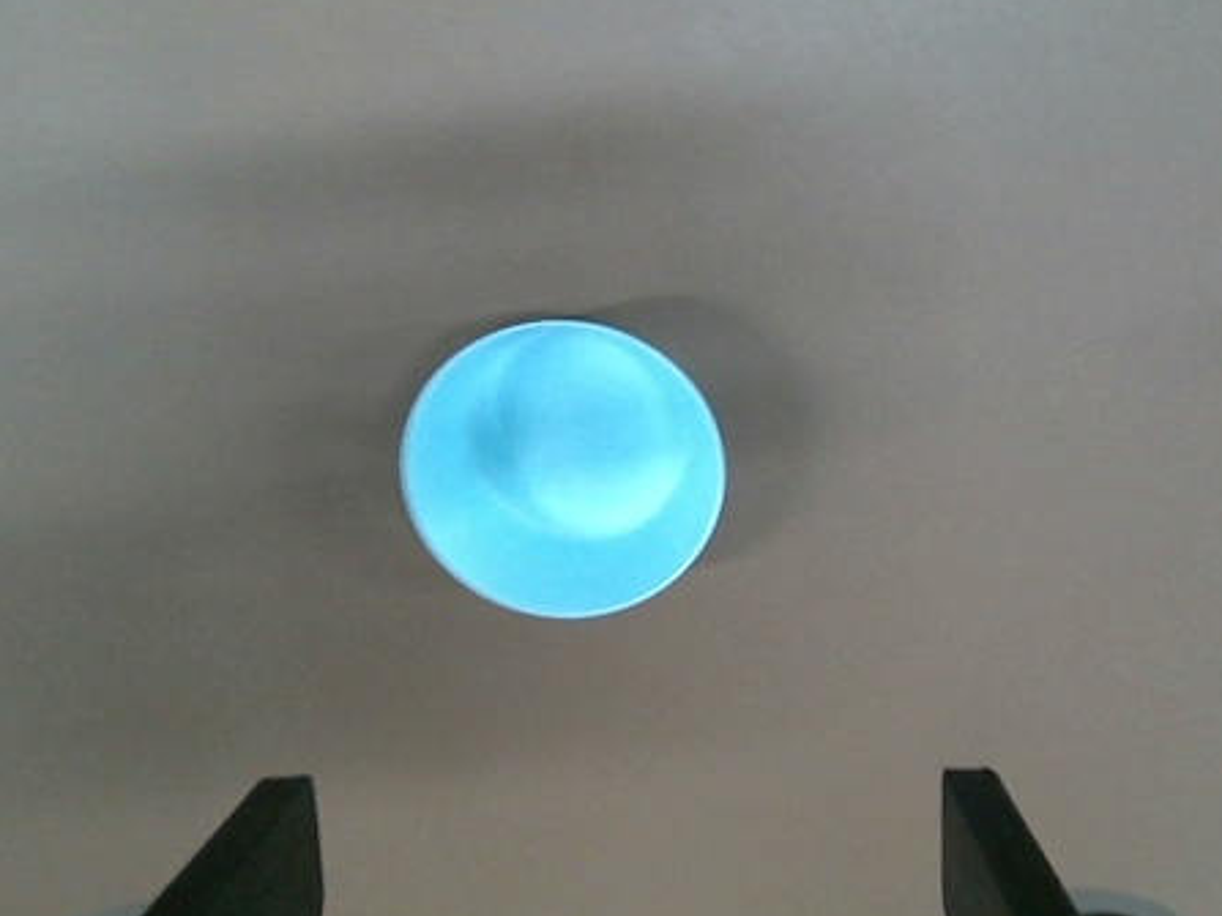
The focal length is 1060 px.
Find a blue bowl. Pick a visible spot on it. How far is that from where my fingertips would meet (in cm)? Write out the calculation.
Where the fingertips would meet: pixel (631, 791), depth ≈ 16.4 cm
Blue bowl: pixel (564, 455), depth ≈ 44.2 cm
Ahead = object depth − fingertip depth = 44.2 − 16.4 = 27.8 cm
Right of the fingertips ≈ -4.6 cm
Down from the fingertips ≈ -3.9 cm
Total distance = √(ahead² + right² + down²) = √(27.8² + (-4.6)² + (-3.9)²) = 28.4 cm
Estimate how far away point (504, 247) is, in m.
0.41
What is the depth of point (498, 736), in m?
0.48
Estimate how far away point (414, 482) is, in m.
0.40
